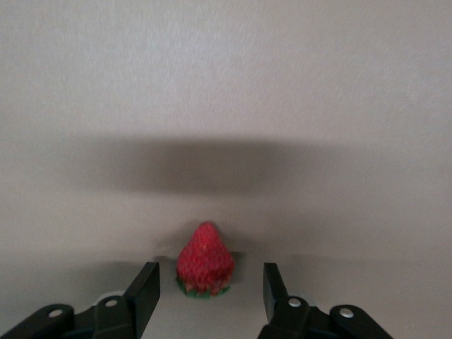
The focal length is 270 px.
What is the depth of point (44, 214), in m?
0.146
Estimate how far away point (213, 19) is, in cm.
13.4
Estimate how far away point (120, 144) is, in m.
0.142
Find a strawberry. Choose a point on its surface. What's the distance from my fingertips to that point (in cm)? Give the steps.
Where the fingertips would meet: at (211, 276), depth ≈ 16.4 cm
Strawberry: at (205, 268), depth ≈ 14.5 cm
Forward = object depth - fingertip depth = 14.5 - 16.4 = -1.9 cm
Right of the fingertips ≈ -0.2 cm
Down from the fingertips ≈ -1.2 cm
Total distance = √(forward² + right² + down²) = √((-1.9)² + (-0.2)² + (-1.2)²) = 2.3 cm
